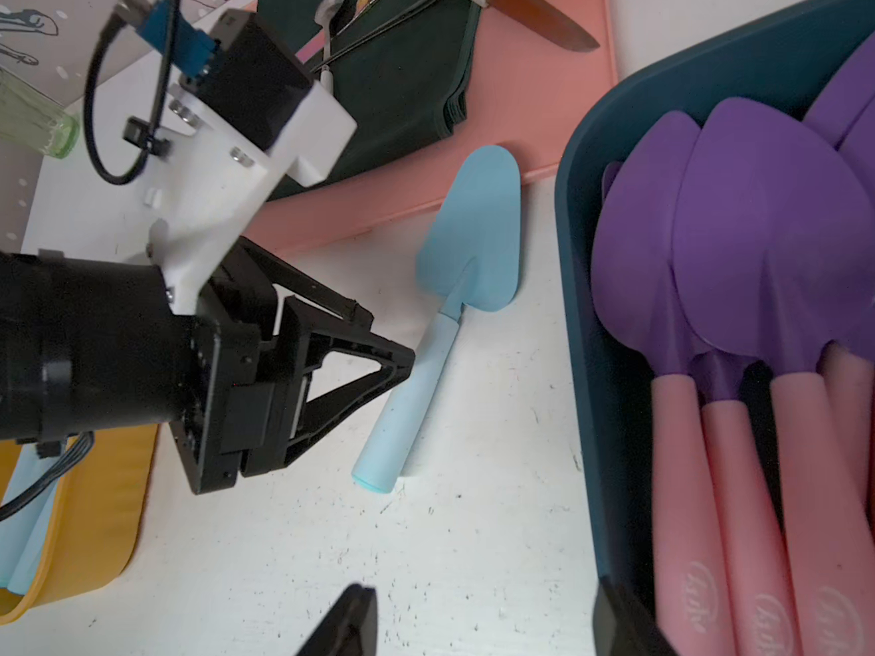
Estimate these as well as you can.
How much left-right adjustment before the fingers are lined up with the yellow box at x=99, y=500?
Left: 0.288m.
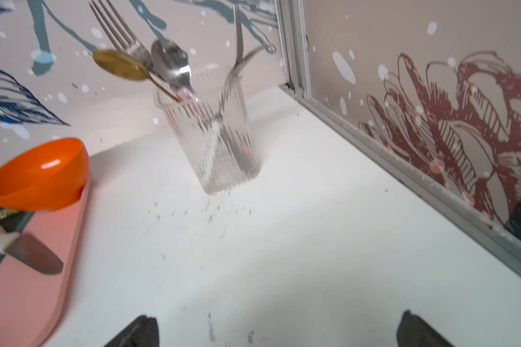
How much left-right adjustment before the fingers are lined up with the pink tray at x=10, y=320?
Left: 0.241m.
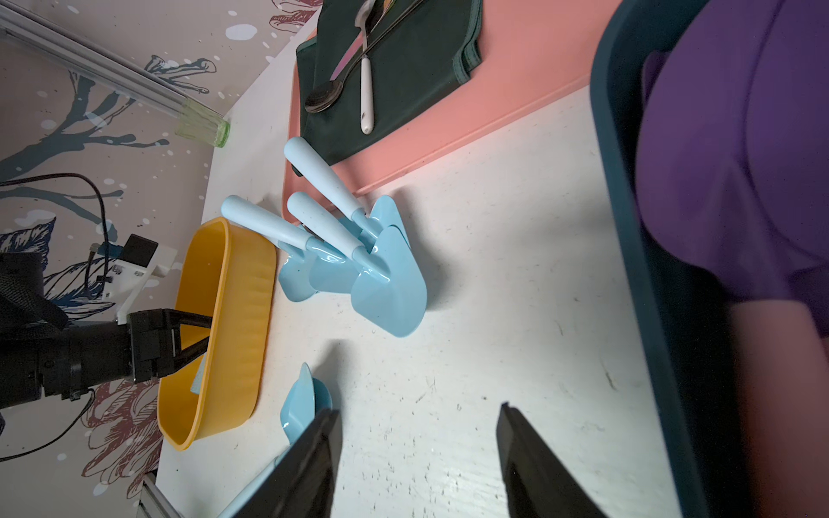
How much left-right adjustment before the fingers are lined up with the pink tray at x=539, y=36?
Right: 0.083m.
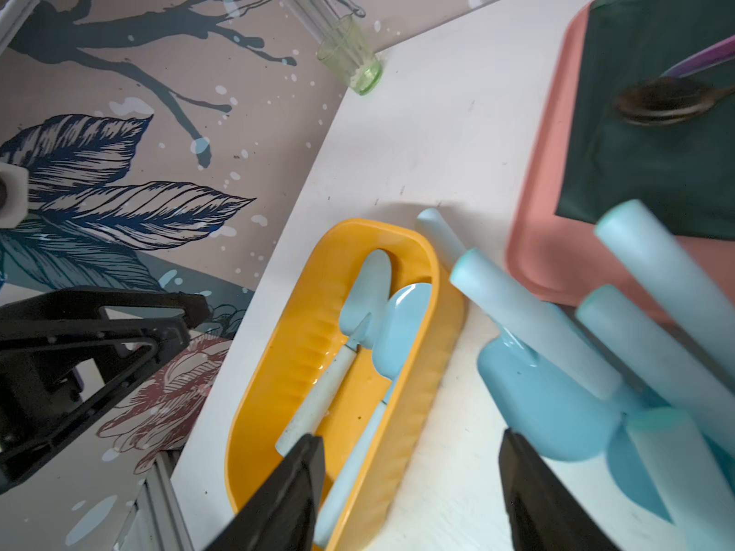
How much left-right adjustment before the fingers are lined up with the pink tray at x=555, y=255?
Right: 0.107m.
